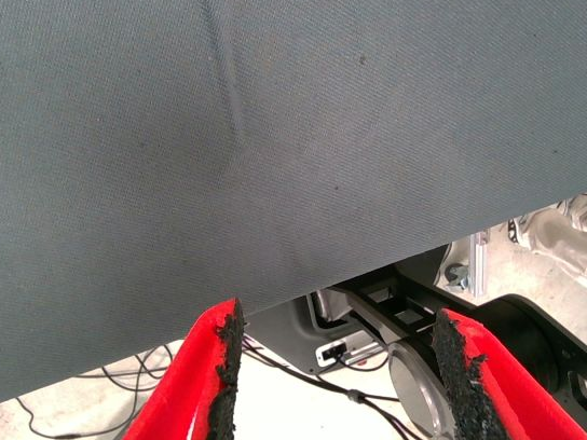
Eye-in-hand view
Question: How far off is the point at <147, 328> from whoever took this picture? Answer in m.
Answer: 0.152 metres

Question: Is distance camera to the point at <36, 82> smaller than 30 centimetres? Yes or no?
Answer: yes

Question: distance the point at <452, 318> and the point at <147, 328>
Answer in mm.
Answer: 109 millimetres

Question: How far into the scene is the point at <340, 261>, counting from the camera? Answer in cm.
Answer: 16.8 centimetres

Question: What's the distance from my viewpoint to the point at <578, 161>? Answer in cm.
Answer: 19.0 centimetres

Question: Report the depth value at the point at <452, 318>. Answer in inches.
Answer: 3.4 inches

